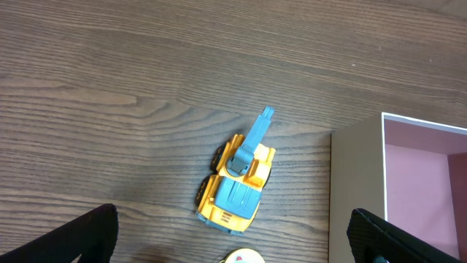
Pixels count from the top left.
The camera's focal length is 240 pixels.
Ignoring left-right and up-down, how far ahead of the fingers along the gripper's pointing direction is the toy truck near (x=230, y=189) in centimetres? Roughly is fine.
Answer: 10 centimetres
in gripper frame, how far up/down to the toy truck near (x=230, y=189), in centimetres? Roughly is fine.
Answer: down: 7 centimetres
